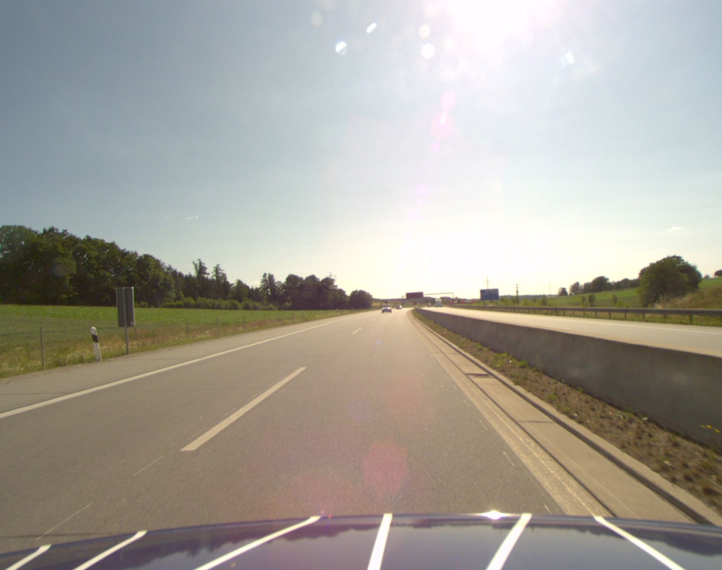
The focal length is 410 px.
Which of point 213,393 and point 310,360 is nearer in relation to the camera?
point 213,393

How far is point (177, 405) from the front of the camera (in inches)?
287

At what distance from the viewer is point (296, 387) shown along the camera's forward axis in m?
8.39

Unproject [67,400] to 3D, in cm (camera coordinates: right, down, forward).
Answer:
(-558, 222, 814)

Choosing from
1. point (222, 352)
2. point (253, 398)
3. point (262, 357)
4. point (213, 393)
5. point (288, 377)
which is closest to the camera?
point (253, 398)

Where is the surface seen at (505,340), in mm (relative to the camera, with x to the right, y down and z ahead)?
(4045, 1545, 11061)

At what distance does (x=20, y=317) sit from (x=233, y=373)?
68.7m

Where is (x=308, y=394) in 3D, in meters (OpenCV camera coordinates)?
(-0.98, 2.10, 7.80)

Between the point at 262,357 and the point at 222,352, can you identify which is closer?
the point at 262,357

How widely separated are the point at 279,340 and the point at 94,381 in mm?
10632

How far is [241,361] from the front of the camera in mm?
13051

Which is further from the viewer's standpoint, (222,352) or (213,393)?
(222,352)

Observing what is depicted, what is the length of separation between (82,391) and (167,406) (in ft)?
9.94

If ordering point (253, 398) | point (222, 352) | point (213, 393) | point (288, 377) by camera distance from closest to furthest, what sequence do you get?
point (253, 398) → point (213, 393) → point (288, 377) → point (222, 352)

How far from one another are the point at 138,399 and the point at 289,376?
316 centimetres

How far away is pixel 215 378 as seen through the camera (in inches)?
395

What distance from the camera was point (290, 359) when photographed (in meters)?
13.1

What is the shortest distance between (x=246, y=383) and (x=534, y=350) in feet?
21.0

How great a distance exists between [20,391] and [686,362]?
580 inches

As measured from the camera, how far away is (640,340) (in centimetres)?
1373

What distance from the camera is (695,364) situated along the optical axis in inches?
334

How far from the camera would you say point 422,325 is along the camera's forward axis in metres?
29.8

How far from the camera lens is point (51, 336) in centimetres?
3631
